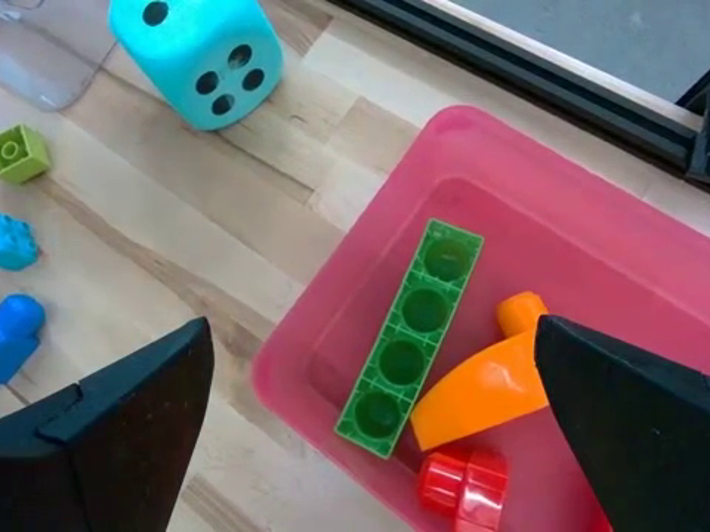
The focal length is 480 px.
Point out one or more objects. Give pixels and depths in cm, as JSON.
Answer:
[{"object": "teal die", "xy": [195, 56], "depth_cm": 27.3}]

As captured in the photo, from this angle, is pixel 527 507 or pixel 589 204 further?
pixel 589 204

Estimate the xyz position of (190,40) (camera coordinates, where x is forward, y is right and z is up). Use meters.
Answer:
(0.269, -0.094, 0.129)

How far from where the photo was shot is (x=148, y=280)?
326mm

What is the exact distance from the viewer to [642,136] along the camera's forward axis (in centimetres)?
29.3

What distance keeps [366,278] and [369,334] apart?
0.036 m

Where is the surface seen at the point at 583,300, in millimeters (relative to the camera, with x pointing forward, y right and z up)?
(288, 135, -21)

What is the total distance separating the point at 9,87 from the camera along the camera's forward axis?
0.378 metres

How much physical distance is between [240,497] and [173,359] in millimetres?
241

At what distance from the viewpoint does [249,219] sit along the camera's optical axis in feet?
1.071

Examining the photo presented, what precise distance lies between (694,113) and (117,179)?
1.274 feet

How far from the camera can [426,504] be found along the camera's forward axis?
0.224m

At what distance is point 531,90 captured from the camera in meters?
0.313

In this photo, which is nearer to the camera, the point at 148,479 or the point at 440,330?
the point at 148,479

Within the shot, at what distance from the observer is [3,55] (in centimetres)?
38.7

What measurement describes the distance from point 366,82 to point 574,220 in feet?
0.550

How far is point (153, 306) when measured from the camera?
321 millimetres

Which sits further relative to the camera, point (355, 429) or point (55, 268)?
point (55, 268)
